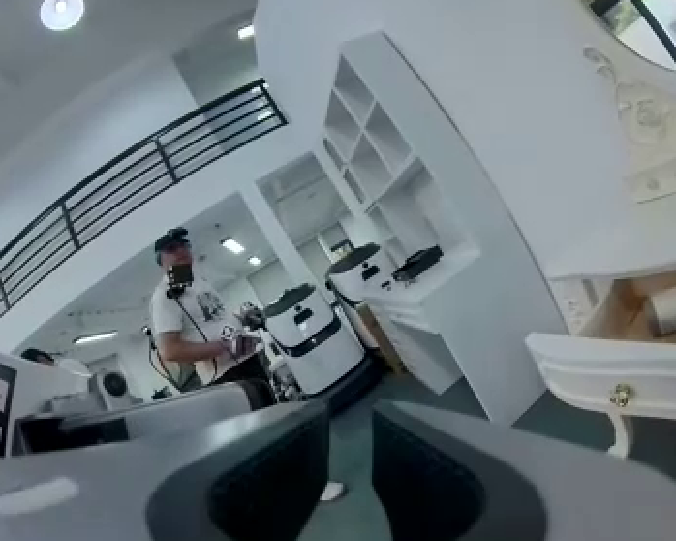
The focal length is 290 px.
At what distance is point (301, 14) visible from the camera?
63.45 inches

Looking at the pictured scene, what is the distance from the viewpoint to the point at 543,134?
0.790 metres

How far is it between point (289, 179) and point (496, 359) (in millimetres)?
3347

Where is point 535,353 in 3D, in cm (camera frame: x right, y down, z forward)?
(35.0, 15.2, 44.9)

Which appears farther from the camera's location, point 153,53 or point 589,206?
point 153,53

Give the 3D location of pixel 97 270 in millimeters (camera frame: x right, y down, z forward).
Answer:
(-2799, 23, 2887)

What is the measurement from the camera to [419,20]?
3.006ft

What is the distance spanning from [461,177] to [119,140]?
421.8 cm

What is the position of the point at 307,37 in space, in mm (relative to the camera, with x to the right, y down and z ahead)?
(-240, -1664, 1746)

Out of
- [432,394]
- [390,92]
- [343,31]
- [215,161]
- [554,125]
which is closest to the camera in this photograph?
[554,125]

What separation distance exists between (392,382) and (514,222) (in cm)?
160.1

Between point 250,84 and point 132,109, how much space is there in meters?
1.722

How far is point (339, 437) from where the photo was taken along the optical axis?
6.256 ft

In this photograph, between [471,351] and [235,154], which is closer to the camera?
[471,351]

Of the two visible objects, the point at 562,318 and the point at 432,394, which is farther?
the point at 432,394

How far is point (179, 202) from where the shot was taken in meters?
3.086

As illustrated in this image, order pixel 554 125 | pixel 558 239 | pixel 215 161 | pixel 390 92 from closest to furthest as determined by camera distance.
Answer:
pixel 554 125 < pixel 558 239 < pixel 390 92 < pixel 215 161

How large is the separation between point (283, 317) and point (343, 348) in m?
0.558

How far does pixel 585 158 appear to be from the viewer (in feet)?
2.266

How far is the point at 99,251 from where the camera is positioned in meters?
2.903

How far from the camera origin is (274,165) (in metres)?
3.248

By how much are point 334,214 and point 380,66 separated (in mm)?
3925

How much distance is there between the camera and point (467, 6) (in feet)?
2.320
